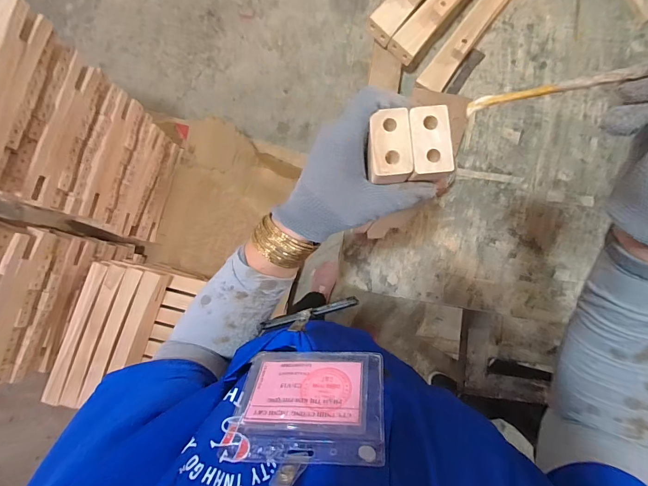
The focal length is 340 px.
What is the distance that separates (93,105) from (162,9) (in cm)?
99.8

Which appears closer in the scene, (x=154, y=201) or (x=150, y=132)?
(x=150, y=132)

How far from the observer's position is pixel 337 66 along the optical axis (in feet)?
4.977

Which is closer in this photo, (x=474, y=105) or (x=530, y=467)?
(x=474, y=105)

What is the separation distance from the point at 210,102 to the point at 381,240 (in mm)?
1281

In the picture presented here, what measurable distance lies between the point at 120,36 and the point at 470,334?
1.944 metres

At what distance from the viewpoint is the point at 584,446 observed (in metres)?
0.281

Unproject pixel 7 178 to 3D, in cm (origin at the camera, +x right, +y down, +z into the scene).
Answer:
(-72.1, -14.7, 80.2)

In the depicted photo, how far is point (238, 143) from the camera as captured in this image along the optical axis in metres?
1.331

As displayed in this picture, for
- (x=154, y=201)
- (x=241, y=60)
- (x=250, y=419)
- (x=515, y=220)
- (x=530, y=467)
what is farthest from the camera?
(x=241, y=60)

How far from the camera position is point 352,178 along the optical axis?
261mm

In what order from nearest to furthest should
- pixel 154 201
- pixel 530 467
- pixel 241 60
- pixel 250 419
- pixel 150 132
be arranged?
pixel 250 419
pixel 530 467
pixel 150 132
pixel 154 201
pixel 241 60

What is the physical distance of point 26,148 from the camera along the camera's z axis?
0.820m

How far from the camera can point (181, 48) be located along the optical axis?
161.2 centimetres

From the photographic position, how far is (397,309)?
136.6cm

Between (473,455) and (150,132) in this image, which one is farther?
(150,132)

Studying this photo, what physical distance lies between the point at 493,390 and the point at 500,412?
474 millimetres

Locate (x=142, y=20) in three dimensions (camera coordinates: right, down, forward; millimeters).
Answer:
(-844, -1034, 1648)

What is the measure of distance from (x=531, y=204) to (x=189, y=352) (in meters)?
0.588

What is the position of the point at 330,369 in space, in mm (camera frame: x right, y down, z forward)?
(5, 95, 255)

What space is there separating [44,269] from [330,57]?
1.314m

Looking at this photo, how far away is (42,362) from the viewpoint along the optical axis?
0.995m

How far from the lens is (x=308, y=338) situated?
0.287 meters
